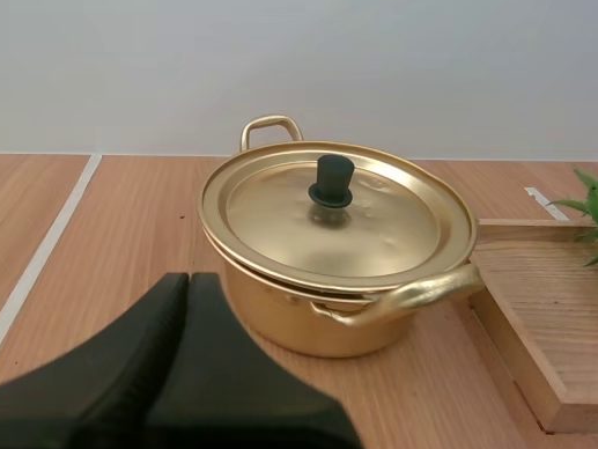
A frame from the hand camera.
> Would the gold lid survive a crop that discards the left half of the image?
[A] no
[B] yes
[B]
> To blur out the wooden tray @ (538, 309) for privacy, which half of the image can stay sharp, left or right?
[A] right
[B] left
[B]
